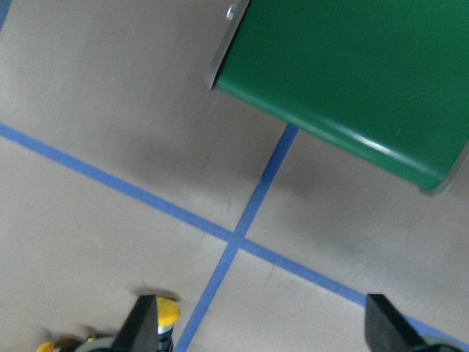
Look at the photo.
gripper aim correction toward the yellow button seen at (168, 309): 65 mm left, then 56 mm down
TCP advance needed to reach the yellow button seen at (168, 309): 98 mm
